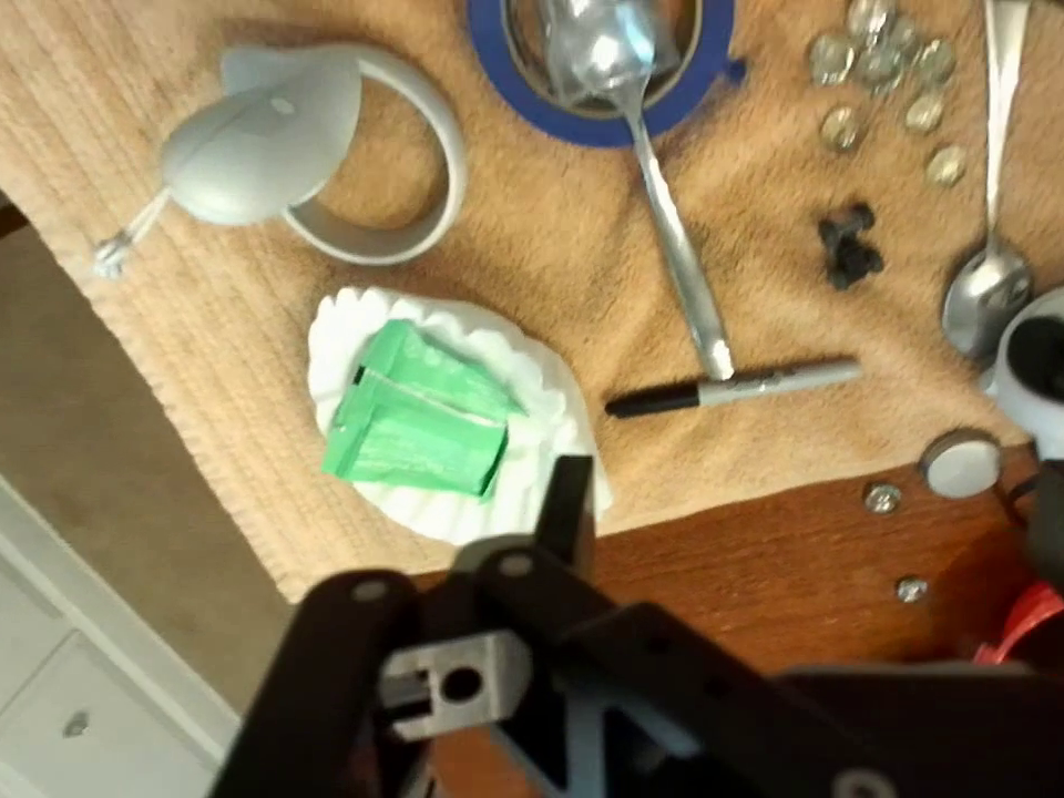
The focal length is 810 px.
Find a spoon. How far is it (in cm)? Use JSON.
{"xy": [991, 286], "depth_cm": 40.0}
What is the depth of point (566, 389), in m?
0.410
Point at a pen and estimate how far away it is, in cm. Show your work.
Position in the image: (710, 391)
Edge pixels: (605, 407), (861, 369)
Span in the image = sqrt((861 - 605)^2 + (407 - 369)^2) = 259 px
Physical span ≈ 13.7 cm
Distance from the camera = focal length * physical span / span in the image = 810 * 13.7 / 259 = 42.8 cm
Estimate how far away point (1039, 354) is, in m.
0.395
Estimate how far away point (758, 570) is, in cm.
51.5
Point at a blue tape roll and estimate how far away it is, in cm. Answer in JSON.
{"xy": [587, 131], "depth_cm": 35.3}
